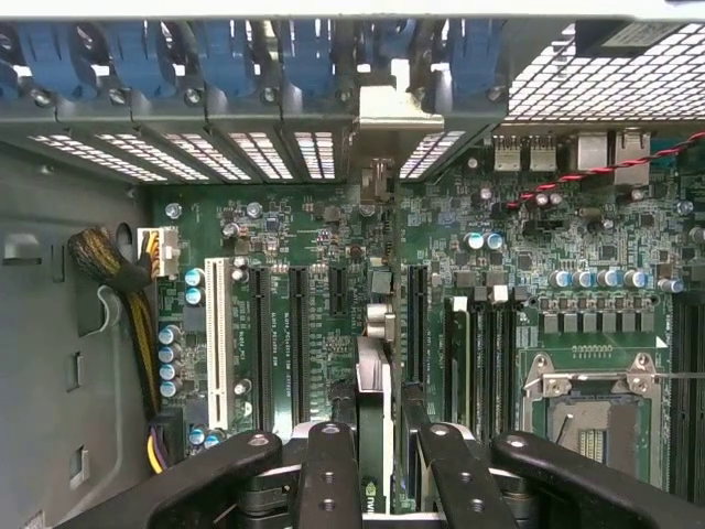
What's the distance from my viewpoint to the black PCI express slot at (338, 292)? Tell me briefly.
About 221 millimeters.
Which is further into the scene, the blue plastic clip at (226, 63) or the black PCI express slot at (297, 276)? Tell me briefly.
My answer is the black PCI express slot.
